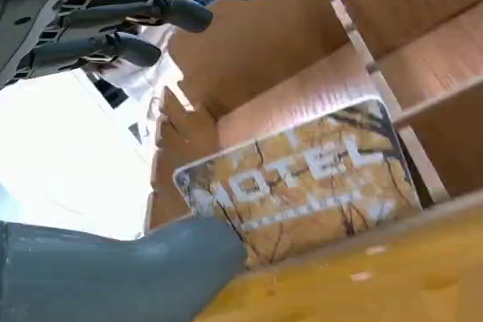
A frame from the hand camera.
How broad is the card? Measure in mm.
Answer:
46 mm
